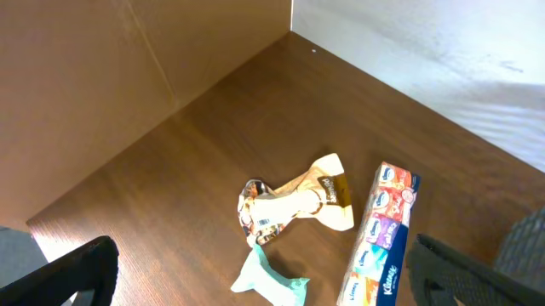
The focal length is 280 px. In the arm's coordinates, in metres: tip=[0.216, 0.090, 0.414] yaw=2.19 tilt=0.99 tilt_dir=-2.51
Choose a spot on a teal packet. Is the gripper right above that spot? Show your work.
Teal packet: pixel (283, 290)
Spot straight below the gripper: (276, 303)
Error right in the picture: about 0.011 m
Error up in the picture: about 0.017 m
Picture right, in the arm's axes = (cos(yaw), sin(yaw)) = (cos(2.19), sin(2.19)) = (-0.580, 0.814)
Picture up, in the arm's axes = (-sin(yaw), cos(yaw)) = (-0.814, -0.580)
Move = error right * picture right + error up * picture up = 0.011 * (-0.580, 0.814) + 0.017 * (-0.814, -0.580) = (-0.020, -0.001) m
Goal = tip + move = (0.216, 0.090) + (-0.020, -0.001) = (0.196, 0.089) m
Length of the move = sqrt((-0.020)^2 + (-0.001)^2) = 0.02002 m
Lined up (within 0.02 m)? 0.02002 >= 0.02, so no
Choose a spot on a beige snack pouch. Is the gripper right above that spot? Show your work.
Beige snack pouch: pixel (312, 196)
Spot straight below the gripper: (276, 303)
Error right in the picture: about 0.067 m
Error up in the picture: about 0.177 m
Picture right, in the arm's axes = (cos(yaw), sin(yaw)) = (cos(2.19), sin(2.19)) = (-0.580, 0.814)
Picture up, in the arm's axes = (-sin(yaw), cos(yaw)) = (-0.814, -0.580)
Move = error right * picture right + error up * picture up = 0.067 * (-0.580, 0.814) + 0.177 * (-0.814, -0.580) = (-0.183, -0.048) m
Goal = tip + move = (0.216, 0.090) + (-0.183, -0.048) = (0.033, 0.042) m
Length of the move = sqrt((-0.183)^2 + (-0.048)^2) = 0.189 m
Lined up (within 0.02 m)? 0.189 >= 0.02, so no
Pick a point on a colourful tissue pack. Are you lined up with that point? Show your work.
Colourful tissue pack: pixel (373, 272)
Spot straight below the gripper: (276, 303)
Error right in the picture: about 0.153 m
Error up in the picture: about 0.042 m
Picture right, in the arm's axes = (cos(yaw), sin(yaw)) = (cos(2.19), sin(2.19)) = (-0.580, 0.814)
Picture up, in the arm's axes = (-sin(yaw), cos(yaw)) = (-0.814, -0.580)
Move = error right * picture right + error up * picture up = 0.153 * (-0.580, 0.814) + 0.042 * (-0.814, -0.580) = (-0.123, 0.100) m
Goal = tip + move = (0.216, 0.090) + (-0.123, 0.100) = (0.093, 0.190) m
Length of the move = sqrt((-0.123)^2 + 0.100^2) = 0.159 m
Lined up (within 0.02 m)? 0.159 >= 0.02, so no
